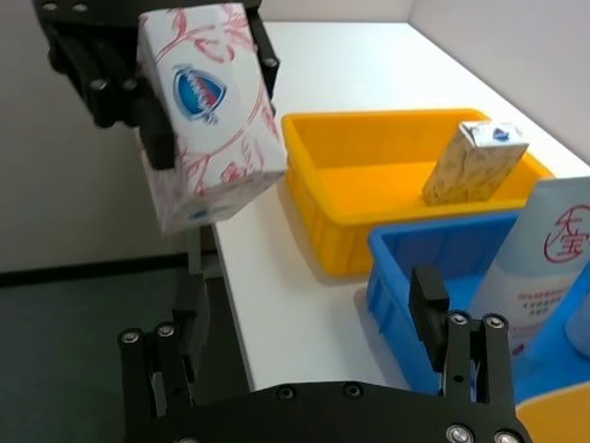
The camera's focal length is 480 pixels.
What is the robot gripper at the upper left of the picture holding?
It is holding a white packet with a red floral pattern and a blue logo.

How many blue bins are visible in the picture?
One blue bin.

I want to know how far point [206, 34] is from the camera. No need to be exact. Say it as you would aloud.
seven inches

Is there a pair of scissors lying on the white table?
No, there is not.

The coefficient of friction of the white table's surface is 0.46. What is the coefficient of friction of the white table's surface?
The coefficient of friction of the white table's surface is 0.46.

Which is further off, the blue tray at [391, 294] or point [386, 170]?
point [386, 170]

